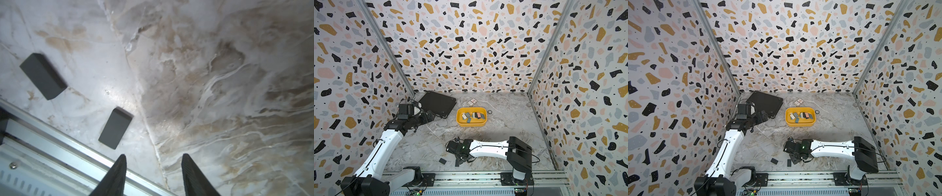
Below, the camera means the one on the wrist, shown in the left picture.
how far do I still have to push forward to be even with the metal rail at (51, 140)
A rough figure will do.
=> 0.05 meters
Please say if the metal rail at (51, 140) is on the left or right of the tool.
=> left
